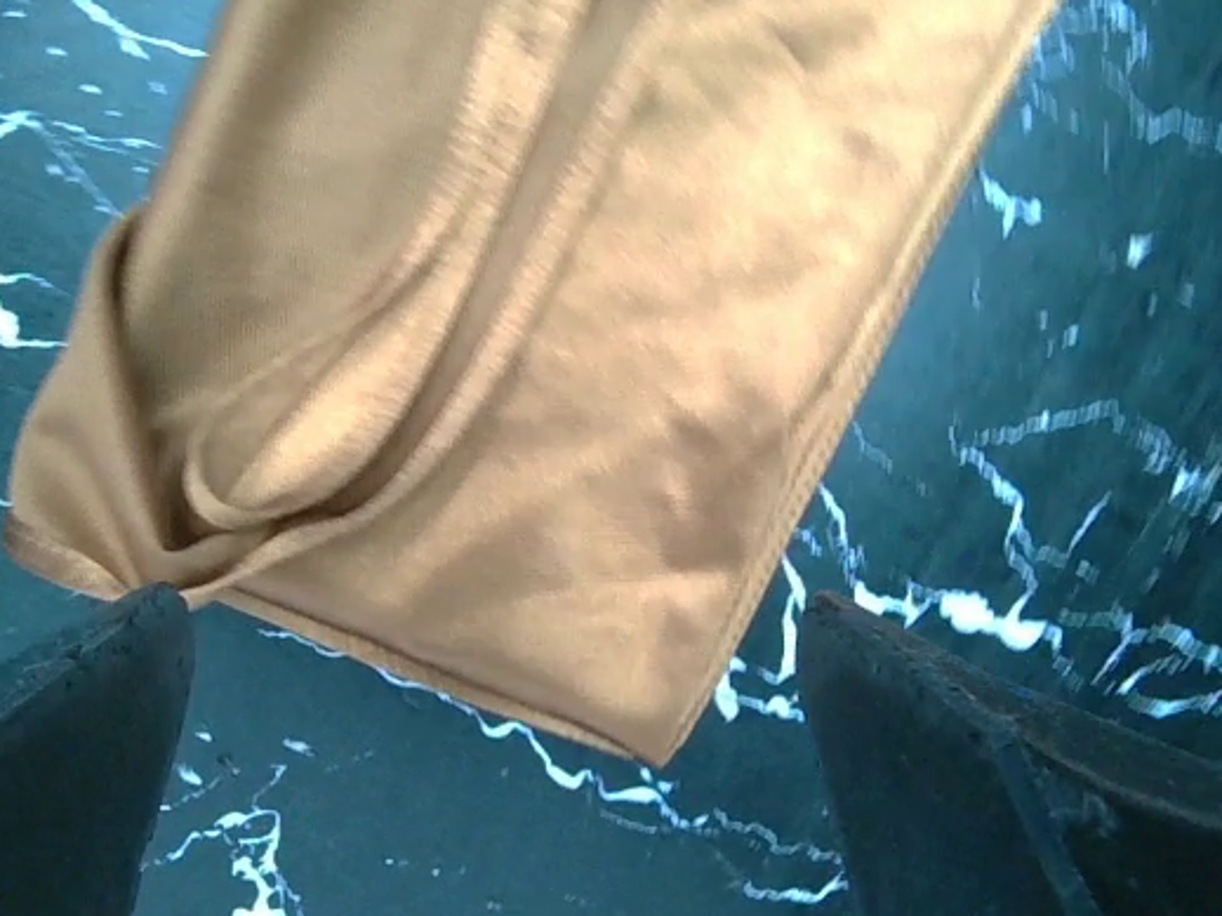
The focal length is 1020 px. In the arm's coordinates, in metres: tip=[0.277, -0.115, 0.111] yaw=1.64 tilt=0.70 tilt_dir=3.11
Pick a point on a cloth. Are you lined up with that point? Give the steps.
Cloth: at (507, 269)
Going straight down, the gripper lands at: (460, 485)
Gap right in the picture ≈ 0.011 m
Gap up in the picture ≈ 0.051 m
Picture right, in the arm's axes = (cos(yaw), sin(yaw)) = (cos(1.64), sin(1.64)) = (-0.069, 0.998)
Picture up, in the arm's axes = (-sin(yaw), cos(yaw)) = (-0.998, -0.069)
Move = gap right × picture right + gap up × picture up = 0.011 × (-0.069, 0.998) + 0.051 × (-0.998, -0.069) = (-0.052, 0.007) m
New position = tip + move = (0.277, -0.115) + (-0.052, 0.007) = (0.225, -0.108) m
Distance to move = √((-0.052)² + 0.007²) = 0.052 m
Lined up (within 0.02 m)? 0.052 ≥ 0.02, so no
